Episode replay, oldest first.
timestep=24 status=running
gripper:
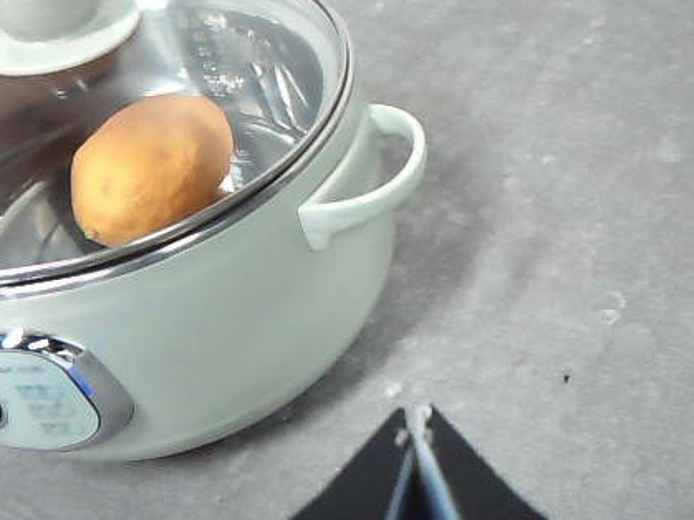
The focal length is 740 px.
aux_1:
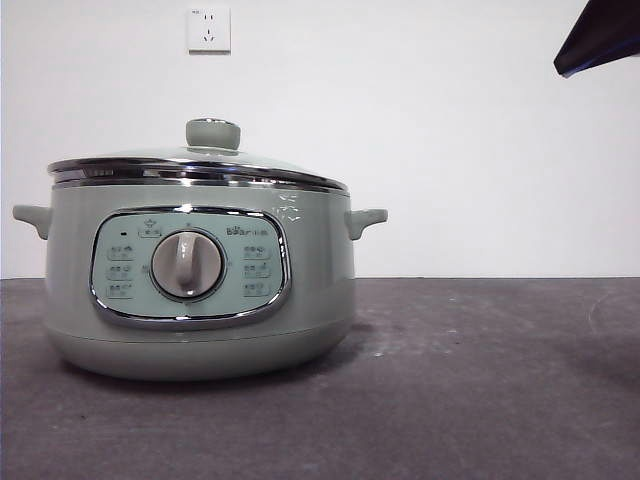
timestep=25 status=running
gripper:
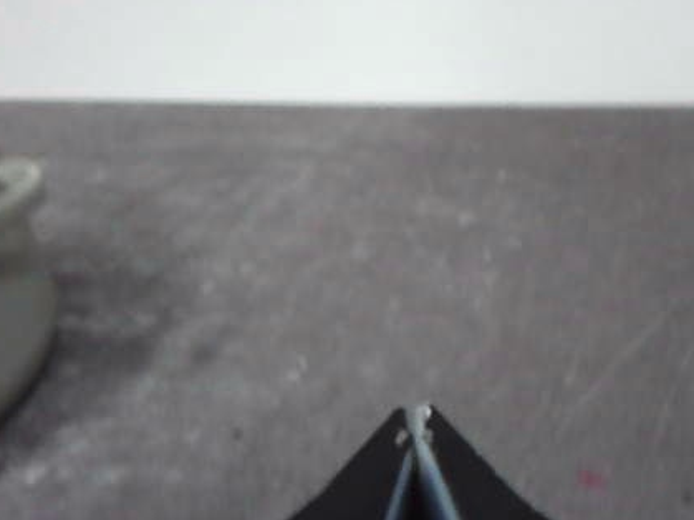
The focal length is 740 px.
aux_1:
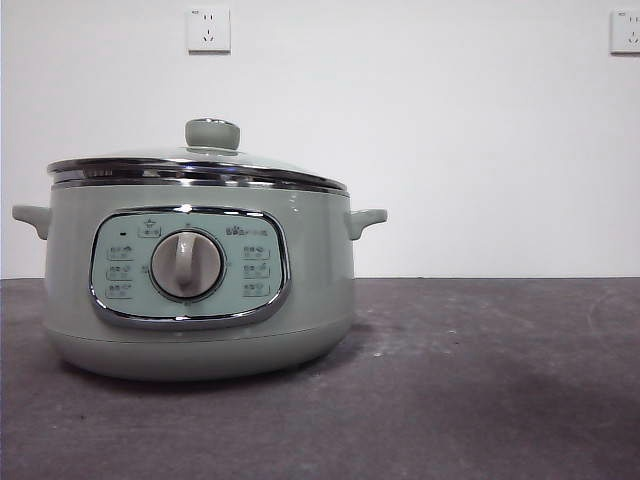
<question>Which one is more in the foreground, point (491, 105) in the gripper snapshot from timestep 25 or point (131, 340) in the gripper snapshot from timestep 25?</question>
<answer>point (131, 340) in the gripper snapshot from timestep 25</answer>
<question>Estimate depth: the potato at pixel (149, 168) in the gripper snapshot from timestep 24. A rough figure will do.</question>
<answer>37 centimetres</answer>
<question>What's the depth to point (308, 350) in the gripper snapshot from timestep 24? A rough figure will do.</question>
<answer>34 centimetres</answer>
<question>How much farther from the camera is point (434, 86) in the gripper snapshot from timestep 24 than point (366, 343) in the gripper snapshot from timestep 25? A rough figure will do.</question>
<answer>14 centimetres</answer>
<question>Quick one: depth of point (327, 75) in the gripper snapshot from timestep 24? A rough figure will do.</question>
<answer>34 centimetres</answer>
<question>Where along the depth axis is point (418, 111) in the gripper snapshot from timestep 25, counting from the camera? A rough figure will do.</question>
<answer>76 centimetres</answer>
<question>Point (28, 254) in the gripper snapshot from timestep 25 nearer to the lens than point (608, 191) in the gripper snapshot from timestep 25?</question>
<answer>yes</answer>
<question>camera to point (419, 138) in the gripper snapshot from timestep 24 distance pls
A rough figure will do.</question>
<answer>31 centimetres</answer>
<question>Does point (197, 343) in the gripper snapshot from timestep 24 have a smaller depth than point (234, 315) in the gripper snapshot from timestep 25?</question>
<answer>yes</answer>
